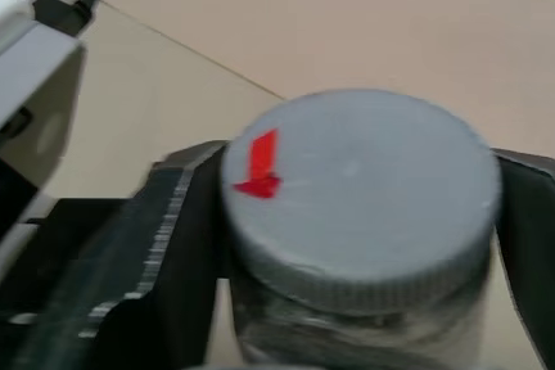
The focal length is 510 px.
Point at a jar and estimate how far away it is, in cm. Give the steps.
Position in the image: (360, 193)
Edge pixels: (228, 221), (489, 259)
Size in the image = √((489 - 228)² + (259 - 221)²) = 264 px
Physical size ≈ 4.1 cm
Depth = focal length × physical size / size in the image = 510 × 4.1 / 264 = 7.9 cm
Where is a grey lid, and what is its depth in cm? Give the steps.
Position in the image: (374, 225)
Edge pixels: (225, 202), (497, 202)
Size in the image = 497 - 225 = 272 px
Physical size ≈ 4.3 cm
Depth = focal length × physical size / size in the image = 510 × 4.3 / 272 = 8.1 cm
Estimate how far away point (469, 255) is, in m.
0.07
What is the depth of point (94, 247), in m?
0.06
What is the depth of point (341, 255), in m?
0.07
